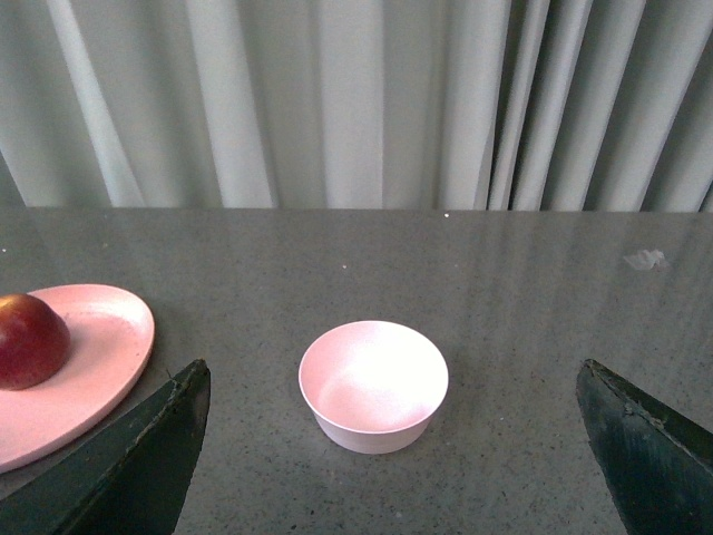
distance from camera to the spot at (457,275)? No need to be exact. I'd say 56 centimetres.
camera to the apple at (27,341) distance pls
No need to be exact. It's 38 centimetres away.
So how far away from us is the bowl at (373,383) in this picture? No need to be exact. Somewhere near 41 centimetres.
